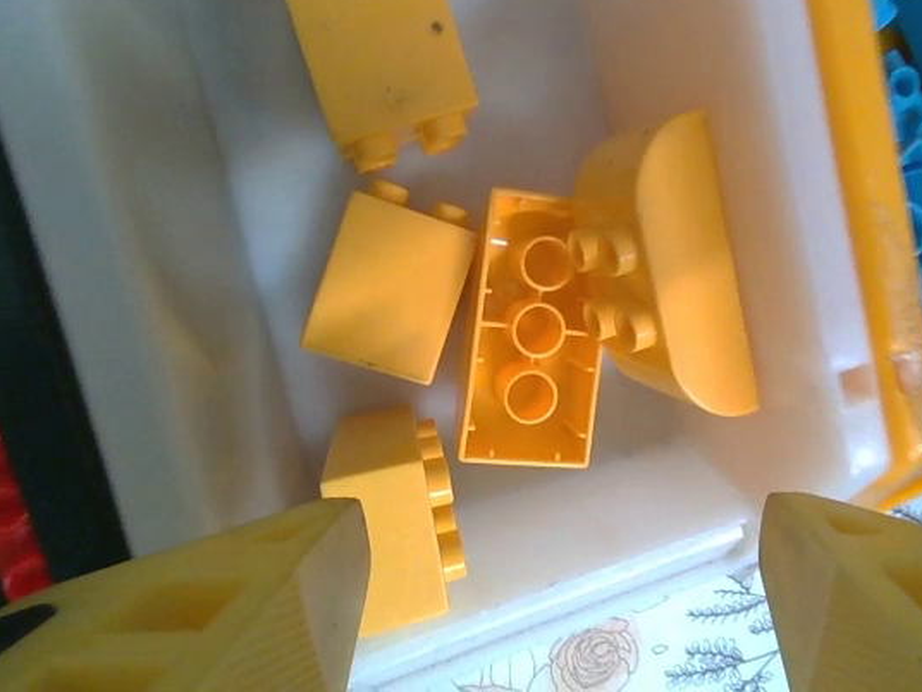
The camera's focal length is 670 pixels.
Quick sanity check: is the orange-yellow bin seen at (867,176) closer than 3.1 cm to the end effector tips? No
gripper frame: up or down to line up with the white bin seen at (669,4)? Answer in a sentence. For pointing at the white bin seen at (669,4), the required vertical shift in gripper coordinates is up.
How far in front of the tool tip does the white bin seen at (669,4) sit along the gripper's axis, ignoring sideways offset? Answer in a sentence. Ignoring sideways offset, the white bin seen at (669,4) is ahead of the fingertips along the gripper's axis by 7.7 cm.
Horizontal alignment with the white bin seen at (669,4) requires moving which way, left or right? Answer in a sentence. In this image, the white bin seen at (669,4) sits on the gripper's right.
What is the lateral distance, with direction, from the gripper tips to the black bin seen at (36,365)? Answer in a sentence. The lateral offset of the black bin seen at (36,365) from the gripper fingertips is 7.0 cm to the left.
